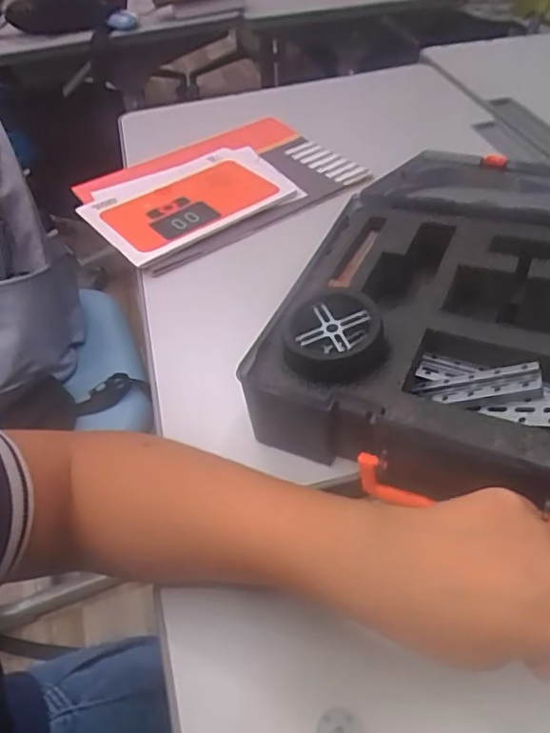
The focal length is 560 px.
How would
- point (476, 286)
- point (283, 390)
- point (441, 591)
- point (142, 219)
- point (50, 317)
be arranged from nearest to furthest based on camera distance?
point (441, 591)
point (283, 390)
point (476, 286)
point (142, 219)
point (50, 317)

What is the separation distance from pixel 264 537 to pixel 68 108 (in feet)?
3.976

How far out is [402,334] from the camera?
0.383 metres

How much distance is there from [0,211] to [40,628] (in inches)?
26.10

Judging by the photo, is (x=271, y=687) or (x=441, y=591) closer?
(x=441, y=591)

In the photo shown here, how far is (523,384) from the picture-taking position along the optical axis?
0.340m

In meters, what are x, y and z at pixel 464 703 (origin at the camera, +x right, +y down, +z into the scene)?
(0.097, 0.172, 0.288)

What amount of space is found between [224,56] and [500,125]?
1.953 metres

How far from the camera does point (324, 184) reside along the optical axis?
64.9 centimetres

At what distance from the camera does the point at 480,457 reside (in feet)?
1.009

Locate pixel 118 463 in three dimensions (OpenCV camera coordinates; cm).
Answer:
(-9.5, 5.8, 34.1)

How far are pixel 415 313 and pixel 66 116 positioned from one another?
44.11 inches

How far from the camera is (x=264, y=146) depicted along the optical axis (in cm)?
74.3

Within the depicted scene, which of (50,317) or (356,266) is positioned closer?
(356,266)

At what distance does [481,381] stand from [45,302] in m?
0.642

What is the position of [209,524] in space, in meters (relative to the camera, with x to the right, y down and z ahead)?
(-0.035, 0.084, 0.301)

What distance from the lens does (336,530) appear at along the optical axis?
26.4 centimetres

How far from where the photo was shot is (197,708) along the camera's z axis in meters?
0.296

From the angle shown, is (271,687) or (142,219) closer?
(271,687)

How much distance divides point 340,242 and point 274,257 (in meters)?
0.141

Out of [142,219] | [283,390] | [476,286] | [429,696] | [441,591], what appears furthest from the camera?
[142,219]

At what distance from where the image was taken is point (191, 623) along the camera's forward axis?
324mm

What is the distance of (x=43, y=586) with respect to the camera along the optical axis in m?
0.931
